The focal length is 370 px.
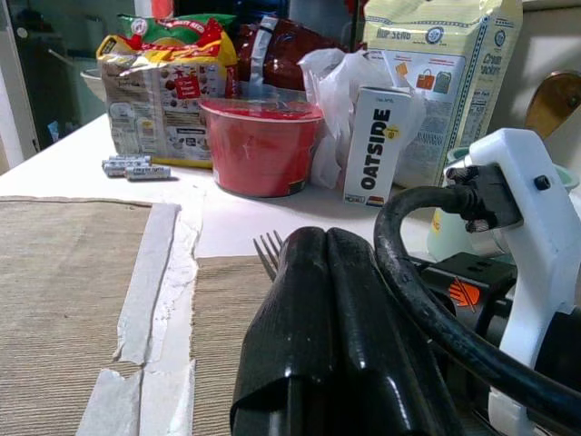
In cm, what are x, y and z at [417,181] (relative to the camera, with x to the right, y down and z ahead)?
(14.2, -4.0, 41.6)

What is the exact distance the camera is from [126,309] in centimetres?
21.7

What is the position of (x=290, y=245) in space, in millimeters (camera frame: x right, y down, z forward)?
(-1, 7, 88)

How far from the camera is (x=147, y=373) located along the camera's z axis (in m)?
0.179

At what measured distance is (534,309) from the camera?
4.85 inches

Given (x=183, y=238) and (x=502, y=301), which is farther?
(x=183, y=238)

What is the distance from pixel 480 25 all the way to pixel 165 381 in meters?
0.387

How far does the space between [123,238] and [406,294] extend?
26.5 centimetres

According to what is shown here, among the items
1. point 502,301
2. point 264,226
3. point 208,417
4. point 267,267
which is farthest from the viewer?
point 264,226

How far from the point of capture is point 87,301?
0.219 m

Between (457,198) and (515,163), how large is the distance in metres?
0.026

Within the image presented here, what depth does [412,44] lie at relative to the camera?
386mm

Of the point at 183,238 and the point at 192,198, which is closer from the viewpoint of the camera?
the point at 183,238

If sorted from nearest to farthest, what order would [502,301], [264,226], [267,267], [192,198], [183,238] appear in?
[502,301]
[267,267]
[183,238]
[264,226]
[192,198]

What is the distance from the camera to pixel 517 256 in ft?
0.409

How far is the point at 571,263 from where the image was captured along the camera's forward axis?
12.1cm

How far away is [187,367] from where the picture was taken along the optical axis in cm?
18.3

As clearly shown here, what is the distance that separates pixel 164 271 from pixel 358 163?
211 mm

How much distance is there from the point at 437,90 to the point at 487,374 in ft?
1.203

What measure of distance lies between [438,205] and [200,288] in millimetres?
173

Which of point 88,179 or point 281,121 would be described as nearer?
point 281,121

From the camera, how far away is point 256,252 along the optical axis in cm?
28.8

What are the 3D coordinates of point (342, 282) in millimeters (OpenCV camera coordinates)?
(10, 13, 70)
